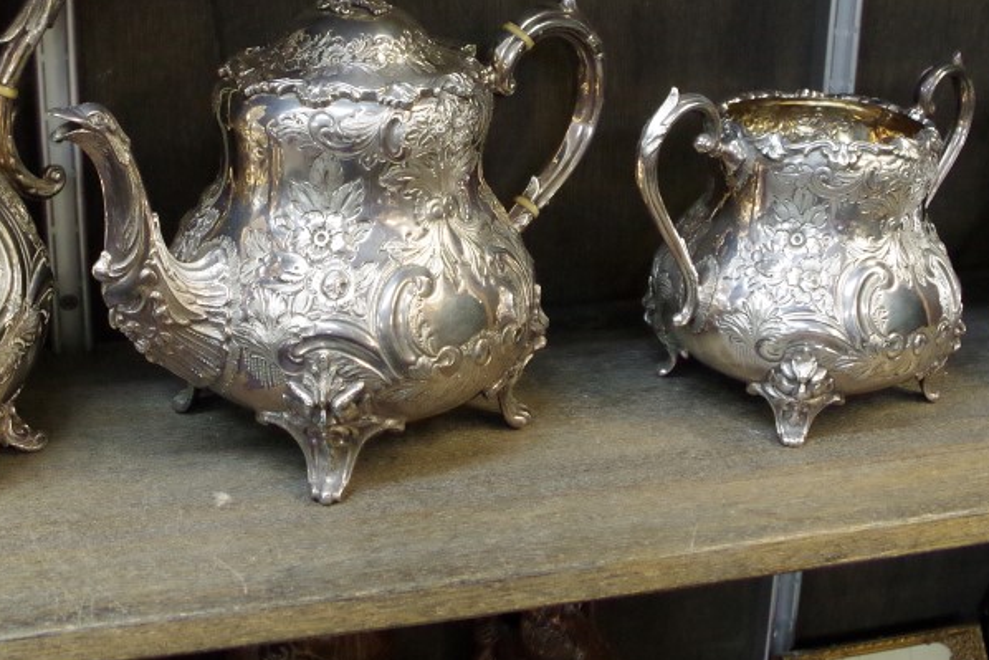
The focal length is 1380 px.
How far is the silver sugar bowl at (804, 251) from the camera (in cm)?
74.6
